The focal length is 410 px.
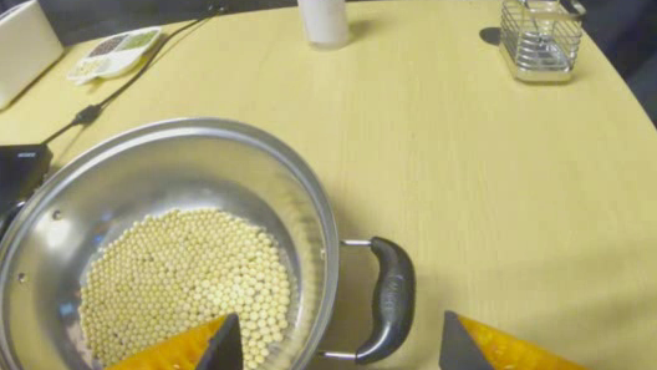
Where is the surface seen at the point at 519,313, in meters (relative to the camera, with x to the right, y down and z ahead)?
(0.135, 0.106, 0.251)

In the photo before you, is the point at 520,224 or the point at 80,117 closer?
the point at 520,224

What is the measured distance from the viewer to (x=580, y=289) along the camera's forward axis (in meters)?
0.25

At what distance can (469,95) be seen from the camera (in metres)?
0.41

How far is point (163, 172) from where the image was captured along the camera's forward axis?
1.093ft

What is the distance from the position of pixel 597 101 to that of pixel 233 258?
428 millimetres

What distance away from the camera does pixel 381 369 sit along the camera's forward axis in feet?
0.80

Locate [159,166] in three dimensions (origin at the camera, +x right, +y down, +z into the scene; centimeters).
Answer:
(-14.8, -1.7, 33.0)

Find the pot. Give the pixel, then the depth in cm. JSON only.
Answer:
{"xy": [166, 202], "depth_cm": 34.8}

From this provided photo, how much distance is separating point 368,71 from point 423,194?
0.705 feet

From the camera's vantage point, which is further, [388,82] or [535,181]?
[388,82]

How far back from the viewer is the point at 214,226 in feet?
1.12

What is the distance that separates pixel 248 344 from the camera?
0.27m

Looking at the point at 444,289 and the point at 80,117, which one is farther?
the point at 80,117

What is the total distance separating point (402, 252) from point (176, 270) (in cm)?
19.9

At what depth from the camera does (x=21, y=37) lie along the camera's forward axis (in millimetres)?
551

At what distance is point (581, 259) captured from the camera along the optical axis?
0.27 metres

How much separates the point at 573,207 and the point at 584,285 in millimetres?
82
